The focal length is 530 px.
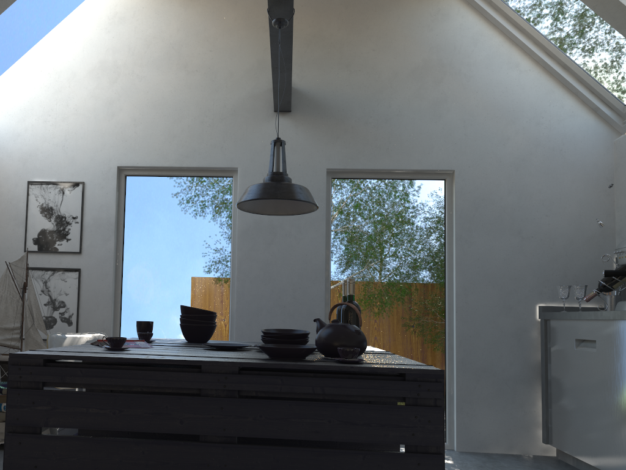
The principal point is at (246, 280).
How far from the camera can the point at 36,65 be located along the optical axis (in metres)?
4.42

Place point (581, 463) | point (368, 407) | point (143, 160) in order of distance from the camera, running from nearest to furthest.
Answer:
point (368, 407), point (581, 463), point (143, 160)

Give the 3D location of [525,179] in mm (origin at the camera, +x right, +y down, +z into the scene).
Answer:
(2131, -774, 4076)

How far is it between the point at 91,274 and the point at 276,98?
199 centimetres

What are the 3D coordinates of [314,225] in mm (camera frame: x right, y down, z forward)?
(531, -429, 4167)

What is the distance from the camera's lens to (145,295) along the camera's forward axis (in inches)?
170

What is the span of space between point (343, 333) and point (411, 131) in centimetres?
265

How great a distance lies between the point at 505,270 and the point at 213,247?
2.24 meters

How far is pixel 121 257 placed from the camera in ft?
14.2

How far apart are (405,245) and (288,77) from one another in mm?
1554

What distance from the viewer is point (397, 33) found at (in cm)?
422

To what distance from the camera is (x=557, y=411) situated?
3746 mm

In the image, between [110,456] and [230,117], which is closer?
[110,456]

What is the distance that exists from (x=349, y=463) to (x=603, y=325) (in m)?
2.34

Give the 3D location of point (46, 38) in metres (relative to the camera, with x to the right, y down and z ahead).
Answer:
(-1.64, -2.00, 4.44)

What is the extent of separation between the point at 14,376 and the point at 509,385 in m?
3.51

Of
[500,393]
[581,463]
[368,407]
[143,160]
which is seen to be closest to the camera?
[368,407]

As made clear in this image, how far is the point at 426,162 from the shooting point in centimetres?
414

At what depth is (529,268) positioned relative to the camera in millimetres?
4027

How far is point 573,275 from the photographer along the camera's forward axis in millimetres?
4002

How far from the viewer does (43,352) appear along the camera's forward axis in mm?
2001

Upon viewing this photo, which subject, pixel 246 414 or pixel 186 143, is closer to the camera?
pixel 246 414

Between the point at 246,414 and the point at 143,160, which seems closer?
the point at 246,414
